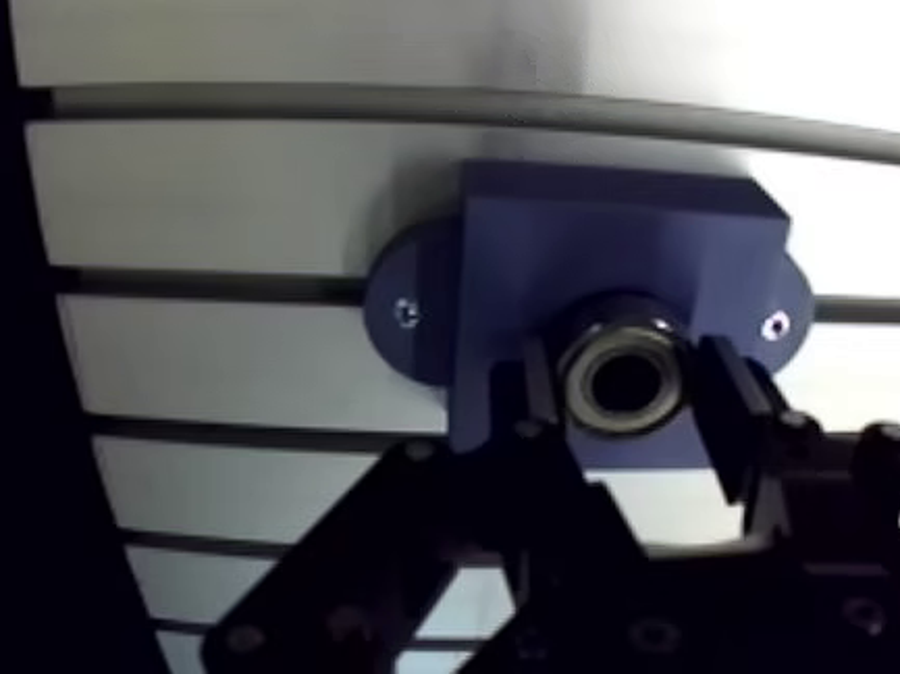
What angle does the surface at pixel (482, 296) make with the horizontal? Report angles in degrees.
2°
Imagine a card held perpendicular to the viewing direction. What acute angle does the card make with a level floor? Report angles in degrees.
32°
